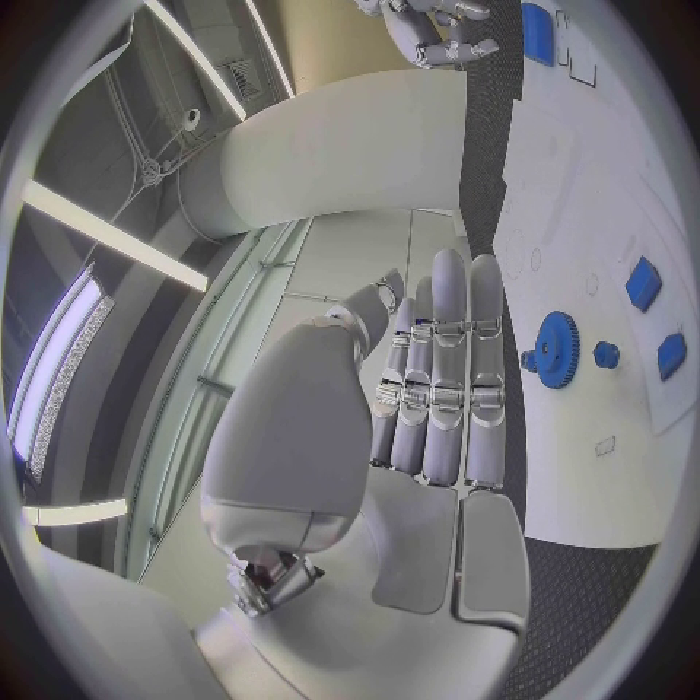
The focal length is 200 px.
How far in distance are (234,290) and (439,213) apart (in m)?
1.994

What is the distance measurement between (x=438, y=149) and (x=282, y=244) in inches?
71.80

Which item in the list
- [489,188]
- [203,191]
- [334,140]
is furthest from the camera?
[203,191]

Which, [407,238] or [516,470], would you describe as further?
[407,238]

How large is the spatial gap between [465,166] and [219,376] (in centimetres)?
184.6

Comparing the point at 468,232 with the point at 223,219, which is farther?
the point at 223,219

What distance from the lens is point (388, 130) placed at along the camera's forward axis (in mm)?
783

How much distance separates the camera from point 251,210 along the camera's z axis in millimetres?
1350

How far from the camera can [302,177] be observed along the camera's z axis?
109.4cm

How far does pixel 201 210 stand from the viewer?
1317mm

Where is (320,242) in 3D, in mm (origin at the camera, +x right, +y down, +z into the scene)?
(-289, -758, 1607)

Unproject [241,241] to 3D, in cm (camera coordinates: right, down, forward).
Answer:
(-108.3, -85.6, 162.7)

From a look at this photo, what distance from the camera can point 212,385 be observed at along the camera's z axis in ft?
4.446

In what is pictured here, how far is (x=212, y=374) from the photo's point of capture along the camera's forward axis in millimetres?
1438

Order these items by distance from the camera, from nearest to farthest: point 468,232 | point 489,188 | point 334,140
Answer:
point 489,188 < point 468,232 < point 334,140

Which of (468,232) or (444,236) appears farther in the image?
(444,236)

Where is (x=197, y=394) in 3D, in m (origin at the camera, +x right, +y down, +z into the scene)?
(-1.297, 0.284, 1.339)

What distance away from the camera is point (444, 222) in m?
1.411

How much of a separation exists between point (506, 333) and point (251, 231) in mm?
2142

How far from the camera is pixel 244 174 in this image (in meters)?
1.080

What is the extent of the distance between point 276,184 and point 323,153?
0.412 meters

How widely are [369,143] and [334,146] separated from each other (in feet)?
0.667

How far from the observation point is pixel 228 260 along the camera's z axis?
1521 mm
